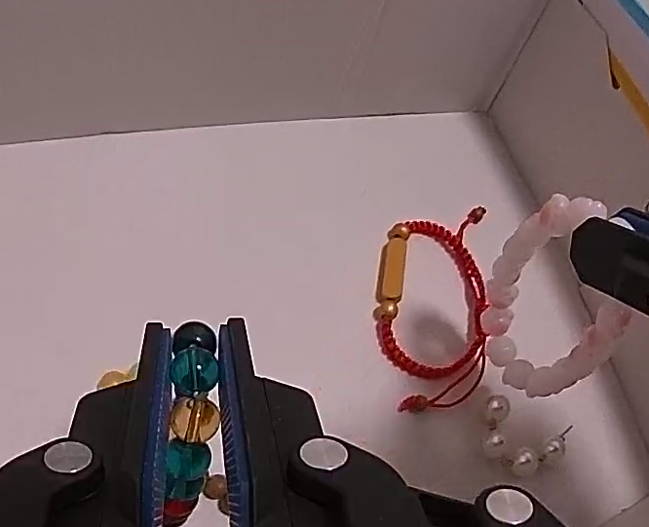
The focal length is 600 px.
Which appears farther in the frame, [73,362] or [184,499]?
[73,362]

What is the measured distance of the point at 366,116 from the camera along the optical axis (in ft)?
0.98

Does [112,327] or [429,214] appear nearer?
[112,327]

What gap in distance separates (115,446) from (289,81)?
209 millimetres

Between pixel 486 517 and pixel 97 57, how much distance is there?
209 millimetres

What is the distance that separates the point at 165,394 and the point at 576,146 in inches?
9.48

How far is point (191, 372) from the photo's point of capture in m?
0.11

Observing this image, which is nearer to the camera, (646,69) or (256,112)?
(646,69)

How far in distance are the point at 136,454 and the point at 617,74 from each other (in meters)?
0.25

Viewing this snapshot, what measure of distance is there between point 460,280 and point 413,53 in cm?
10.6

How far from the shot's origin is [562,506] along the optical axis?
0.22m

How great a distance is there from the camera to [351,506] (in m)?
0.07

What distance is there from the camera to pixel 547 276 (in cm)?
28.0

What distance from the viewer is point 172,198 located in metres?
0.24

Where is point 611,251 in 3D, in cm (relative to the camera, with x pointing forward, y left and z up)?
(15.0, -7.9, 0.1)

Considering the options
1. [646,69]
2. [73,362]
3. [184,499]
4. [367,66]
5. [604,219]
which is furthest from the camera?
[367,66]

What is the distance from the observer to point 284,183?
0.26 metres

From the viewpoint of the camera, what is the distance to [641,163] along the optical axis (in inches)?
9.22

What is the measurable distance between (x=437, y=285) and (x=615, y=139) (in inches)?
4.17

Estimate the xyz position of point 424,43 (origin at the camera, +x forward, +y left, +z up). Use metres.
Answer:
(0.265, -0.050, 0.100)

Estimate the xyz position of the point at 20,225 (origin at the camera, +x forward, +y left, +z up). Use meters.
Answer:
(0.216, 0.120, 0.014)

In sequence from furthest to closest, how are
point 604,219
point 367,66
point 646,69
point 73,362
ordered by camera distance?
point 367,66
point 646,69
point 73,362
point 604,219

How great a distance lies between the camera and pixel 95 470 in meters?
0.07
